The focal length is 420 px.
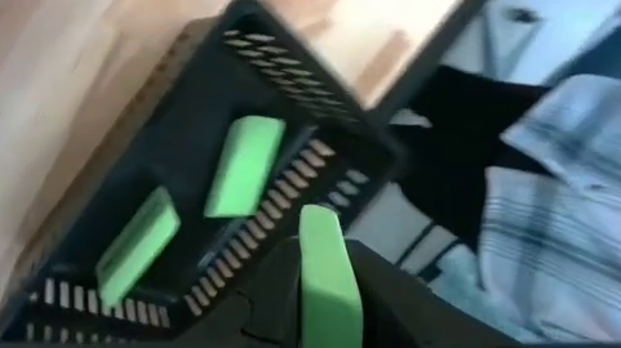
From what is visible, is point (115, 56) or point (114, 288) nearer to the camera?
point (115, 56)

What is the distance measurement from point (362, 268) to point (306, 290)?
0.01 meters

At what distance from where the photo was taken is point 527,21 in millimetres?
1583

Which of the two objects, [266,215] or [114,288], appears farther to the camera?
[266,215]

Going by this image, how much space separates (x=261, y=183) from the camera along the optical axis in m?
0.21

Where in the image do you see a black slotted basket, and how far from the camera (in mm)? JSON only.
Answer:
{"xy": [291, 63], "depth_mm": 150}

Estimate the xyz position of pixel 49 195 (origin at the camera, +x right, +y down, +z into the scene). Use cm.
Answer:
(-11.0, 0.9, 16.8)

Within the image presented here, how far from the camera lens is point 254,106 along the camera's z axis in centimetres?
19.6

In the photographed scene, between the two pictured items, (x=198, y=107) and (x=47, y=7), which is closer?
(x=47, y=7)

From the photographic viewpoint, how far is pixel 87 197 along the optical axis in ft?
0.44

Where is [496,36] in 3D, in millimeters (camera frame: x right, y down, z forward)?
(652, -485, 1527)

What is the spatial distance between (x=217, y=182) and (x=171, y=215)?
0.03 meters

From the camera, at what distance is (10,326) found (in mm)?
146

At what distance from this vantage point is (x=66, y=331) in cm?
16.4

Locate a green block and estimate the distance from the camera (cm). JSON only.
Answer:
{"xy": [325, 295], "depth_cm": 8.1}

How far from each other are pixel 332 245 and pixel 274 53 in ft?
0.26

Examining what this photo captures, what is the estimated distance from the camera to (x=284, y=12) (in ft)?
0.60

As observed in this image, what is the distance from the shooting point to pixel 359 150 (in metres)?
0.20
